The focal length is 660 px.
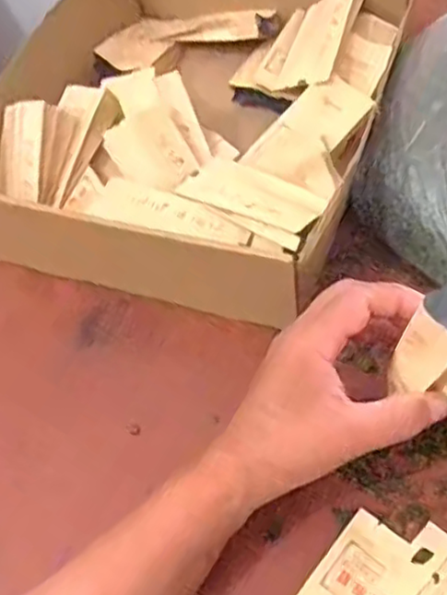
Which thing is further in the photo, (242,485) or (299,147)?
(299,147)

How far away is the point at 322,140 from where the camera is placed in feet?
1.677

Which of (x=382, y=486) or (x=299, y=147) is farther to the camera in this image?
(x=299, y=147)

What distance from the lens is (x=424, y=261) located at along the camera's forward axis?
17.43 inches

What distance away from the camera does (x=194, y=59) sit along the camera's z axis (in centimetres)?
60.7

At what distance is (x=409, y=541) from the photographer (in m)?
0.369

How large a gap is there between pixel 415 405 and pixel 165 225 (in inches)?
8.66

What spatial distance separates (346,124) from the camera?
0.516 meters

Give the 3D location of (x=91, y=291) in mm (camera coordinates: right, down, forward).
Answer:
(-98, -4, 493)

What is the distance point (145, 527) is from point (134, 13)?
486mm

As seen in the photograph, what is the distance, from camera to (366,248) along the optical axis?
1.548 feet

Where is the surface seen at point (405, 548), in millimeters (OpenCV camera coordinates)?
(104, 144, 362)

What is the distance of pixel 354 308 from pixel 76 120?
0.292 m

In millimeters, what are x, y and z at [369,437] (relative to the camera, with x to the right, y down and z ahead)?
(74, 71, 324)

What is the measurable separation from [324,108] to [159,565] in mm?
362

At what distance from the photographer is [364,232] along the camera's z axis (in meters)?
0.474

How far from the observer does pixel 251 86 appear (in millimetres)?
566

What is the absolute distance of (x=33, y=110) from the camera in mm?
503

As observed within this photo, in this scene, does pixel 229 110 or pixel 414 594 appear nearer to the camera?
pixel 414 594

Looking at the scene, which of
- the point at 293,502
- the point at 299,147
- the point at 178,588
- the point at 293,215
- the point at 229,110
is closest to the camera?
the point at 178,588

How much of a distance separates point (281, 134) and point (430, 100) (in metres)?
0.119

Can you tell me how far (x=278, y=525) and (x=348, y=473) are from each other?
2.11 inches

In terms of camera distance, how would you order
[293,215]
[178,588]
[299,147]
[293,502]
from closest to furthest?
1. [178,588]
2. [293,502]
3. [293,215]
4. [299,147]
